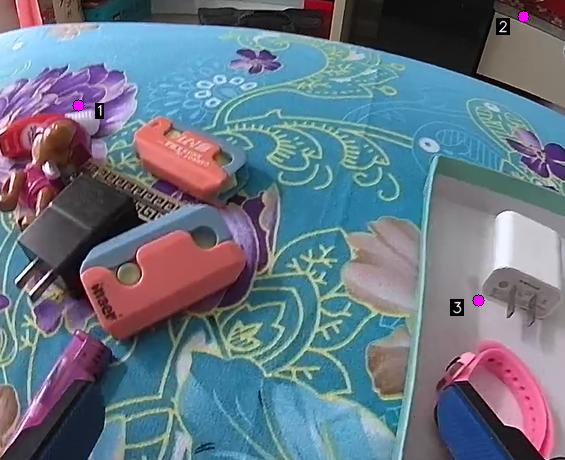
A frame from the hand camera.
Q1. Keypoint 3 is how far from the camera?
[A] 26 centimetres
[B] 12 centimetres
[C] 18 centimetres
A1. [C] 18 centimetres

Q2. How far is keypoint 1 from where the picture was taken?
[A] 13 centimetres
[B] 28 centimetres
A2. [B] 28 centimetres

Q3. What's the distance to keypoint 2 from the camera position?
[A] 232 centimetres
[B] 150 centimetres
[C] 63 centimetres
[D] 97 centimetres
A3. [D] 97 centimetres

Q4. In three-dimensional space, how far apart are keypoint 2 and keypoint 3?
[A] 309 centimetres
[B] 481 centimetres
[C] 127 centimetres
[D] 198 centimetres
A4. [C] 127 centimetres

